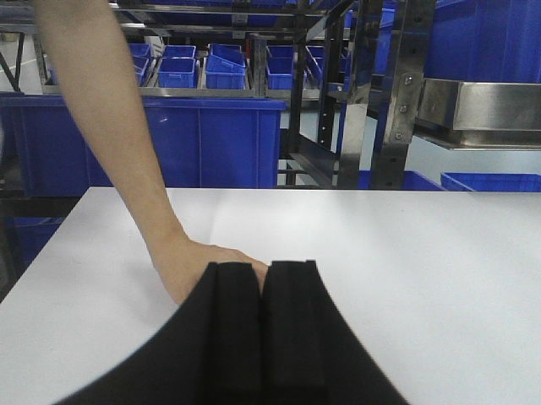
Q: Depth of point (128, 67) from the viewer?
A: 42.1 centimeters
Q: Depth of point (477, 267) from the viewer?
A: 48.5 centimeters
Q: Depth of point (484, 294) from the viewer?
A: 44.1 centimeters
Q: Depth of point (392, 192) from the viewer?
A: 67.0 centimeters
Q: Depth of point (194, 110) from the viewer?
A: 69.3 centimeters
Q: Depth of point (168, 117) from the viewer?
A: 69.4 centimeters
